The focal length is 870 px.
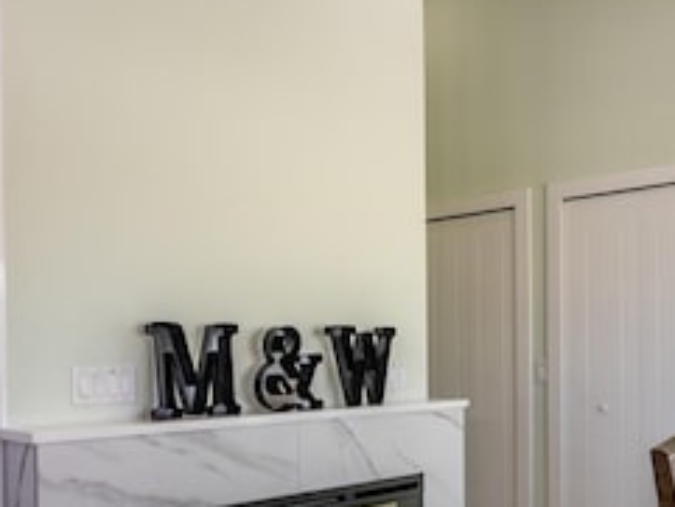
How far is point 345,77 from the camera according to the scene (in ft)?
11.7

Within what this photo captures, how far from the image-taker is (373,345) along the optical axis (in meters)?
3.41

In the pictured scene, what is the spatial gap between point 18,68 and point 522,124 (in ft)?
9.19

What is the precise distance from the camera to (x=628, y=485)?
4.11m

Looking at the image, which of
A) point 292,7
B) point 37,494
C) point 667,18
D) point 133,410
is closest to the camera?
point 37,494

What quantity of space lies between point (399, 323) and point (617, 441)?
1.44 metres

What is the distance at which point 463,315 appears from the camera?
16.5 feet

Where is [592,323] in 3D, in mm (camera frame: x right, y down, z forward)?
(1328, 366, 4359)

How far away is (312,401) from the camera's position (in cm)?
319

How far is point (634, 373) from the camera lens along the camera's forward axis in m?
4.15

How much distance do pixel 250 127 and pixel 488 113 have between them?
2088mm

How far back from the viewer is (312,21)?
3.47 metres

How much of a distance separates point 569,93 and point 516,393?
1.62m

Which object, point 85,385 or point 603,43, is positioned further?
point 603,43

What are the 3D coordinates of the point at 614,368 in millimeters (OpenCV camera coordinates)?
(1415, 584, 4235)

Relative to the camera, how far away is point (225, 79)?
10.4 ft

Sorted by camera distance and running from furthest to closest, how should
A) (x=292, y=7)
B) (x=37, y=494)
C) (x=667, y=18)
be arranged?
1. (x=667, y=18)
2. (x=292, y=7)
3. (x=37, y=494)

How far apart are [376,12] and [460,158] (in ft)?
5.01

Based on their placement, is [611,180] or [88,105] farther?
[611,180]

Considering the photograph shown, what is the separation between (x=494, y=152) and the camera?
4.88 m

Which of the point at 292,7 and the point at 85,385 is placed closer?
the point at 85,385

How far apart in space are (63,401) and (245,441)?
567 millimetres

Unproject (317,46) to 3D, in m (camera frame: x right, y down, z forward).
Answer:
(-0.06, -0.78, 3.48)
